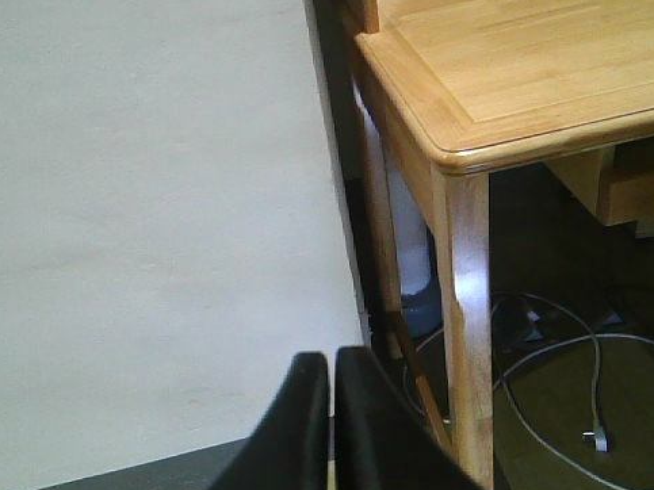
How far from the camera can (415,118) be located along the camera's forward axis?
590 mm

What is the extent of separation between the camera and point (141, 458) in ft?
3.57

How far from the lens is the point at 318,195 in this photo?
2.872 ft

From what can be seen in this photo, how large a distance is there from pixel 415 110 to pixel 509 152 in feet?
0.35

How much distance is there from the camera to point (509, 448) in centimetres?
118.5

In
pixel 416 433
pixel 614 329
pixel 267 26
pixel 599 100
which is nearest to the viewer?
pixel 416 433

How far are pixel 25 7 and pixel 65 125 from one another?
132mm

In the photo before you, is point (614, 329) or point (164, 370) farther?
point (614, 329)

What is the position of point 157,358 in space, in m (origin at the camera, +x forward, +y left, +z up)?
(0.979, 0.244, -0.163)

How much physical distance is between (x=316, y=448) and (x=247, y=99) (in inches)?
28.72

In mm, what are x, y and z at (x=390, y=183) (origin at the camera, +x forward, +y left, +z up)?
(1134, -108, 104)

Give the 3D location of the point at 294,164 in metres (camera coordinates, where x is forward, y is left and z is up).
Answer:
(0.844, 0.040, 0.101)

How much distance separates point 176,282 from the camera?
2.989 ft

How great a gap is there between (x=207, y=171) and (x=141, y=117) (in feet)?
0.34

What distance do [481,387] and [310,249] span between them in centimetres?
30.7

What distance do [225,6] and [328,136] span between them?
196mm

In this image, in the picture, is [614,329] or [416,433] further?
[614,329]

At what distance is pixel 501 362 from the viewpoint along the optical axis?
133.7 cm

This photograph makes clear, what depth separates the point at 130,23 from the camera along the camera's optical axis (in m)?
0.71

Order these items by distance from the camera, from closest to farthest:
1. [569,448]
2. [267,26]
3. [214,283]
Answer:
1. [267,26]
2. [214,283]
3. [569,448]

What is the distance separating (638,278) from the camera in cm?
147.0

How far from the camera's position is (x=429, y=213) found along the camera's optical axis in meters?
0.65
